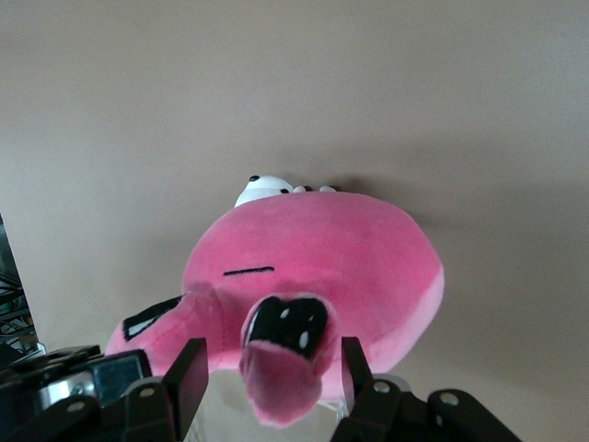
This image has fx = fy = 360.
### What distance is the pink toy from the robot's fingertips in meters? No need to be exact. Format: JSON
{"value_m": 0.05}

